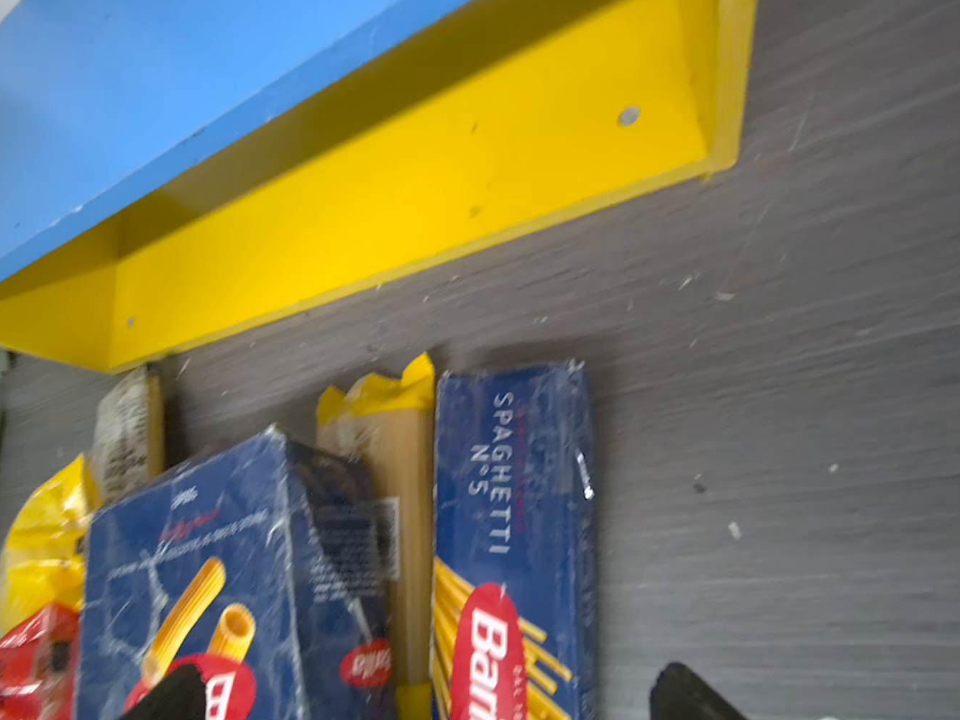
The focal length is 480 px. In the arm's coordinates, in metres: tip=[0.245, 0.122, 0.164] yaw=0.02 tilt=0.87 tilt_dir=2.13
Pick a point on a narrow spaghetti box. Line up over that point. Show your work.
Narrow spaghetti box: at (513, 668)
Where the gripper would land: (590, 606)
Offset right in the image ≈ -0.029 m
Offset up in the image ≈ -0.022 m
Image right, in the arm's axes = (cos(yaw), sin(yaw)) = (cos(0.02), sin(0.02)) = (1.000, 0.020)
Image up, in the arm's axes = (-sin(yaw), cos(yaw)) = (-0.020, 1.000)
Move = offset right * image right + offset up * image up = -0.029 * (1.000, 0.020) + (-0.022) * (-0.020, 1.000) = (-0.029, -0.023) m
New position = tip + move = (0.245, 0.122) + (-0.029, -0.023) = (0.216, 0.099) m
Distance to move = sqrt((-0.029)^2 + (-0.023)^2) = 0.037 m
Lined up already (within 0.02 m)? 0.037 >= 0.02, so no
